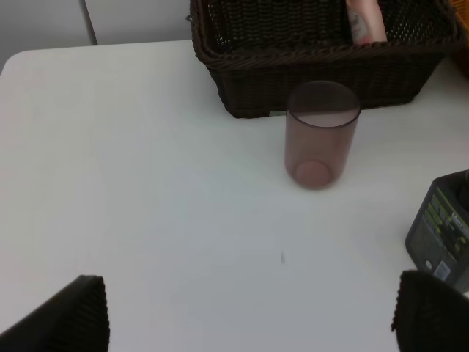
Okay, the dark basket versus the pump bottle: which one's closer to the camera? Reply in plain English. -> Pretty sure it's the pump bottle.
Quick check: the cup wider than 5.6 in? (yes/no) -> no
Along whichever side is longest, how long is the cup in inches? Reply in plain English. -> 4 in, roughly.
